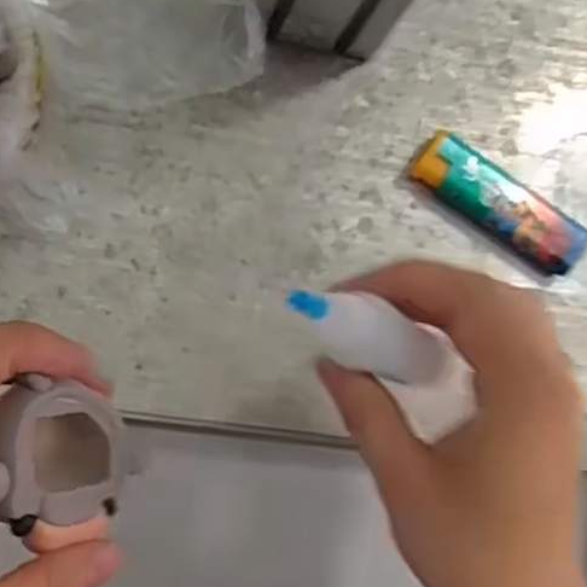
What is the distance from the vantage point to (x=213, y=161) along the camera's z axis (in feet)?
1.200

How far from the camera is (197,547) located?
0.344m

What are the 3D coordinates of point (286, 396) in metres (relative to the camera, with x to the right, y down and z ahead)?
(-0.003, 0.041, 0.350)

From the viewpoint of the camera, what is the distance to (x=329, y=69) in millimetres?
384

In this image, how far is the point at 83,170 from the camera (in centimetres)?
35.5

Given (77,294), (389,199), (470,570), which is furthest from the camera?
(389,199)

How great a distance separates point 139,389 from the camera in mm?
339

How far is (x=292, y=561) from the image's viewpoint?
14.00 inches

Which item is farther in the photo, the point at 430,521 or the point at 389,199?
the point at 389,199

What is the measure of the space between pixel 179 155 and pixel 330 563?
17.9 cm

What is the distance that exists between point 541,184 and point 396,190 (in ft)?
0.213

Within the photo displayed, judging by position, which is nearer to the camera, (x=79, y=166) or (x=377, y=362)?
(x=377, y=362)

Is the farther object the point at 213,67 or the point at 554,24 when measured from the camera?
the point at 554,24

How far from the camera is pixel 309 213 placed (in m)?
0.372

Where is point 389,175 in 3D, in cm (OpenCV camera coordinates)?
(3.9, -4.8, 38.3)

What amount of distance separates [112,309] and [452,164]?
15.2cm

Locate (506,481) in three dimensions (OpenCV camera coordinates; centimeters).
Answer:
(6.2, 5.5, 25.9)

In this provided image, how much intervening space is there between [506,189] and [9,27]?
207mm

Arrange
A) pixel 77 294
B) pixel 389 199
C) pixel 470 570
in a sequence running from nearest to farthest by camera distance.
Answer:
pixel 470 570 < pixel 77 294 < pixel 389 199

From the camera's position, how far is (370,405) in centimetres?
27.9

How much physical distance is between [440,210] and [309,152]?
0.197 feet

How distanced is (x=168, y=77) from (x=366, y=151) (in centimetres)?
8.7

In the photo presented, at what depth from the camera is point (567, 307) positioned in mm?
394
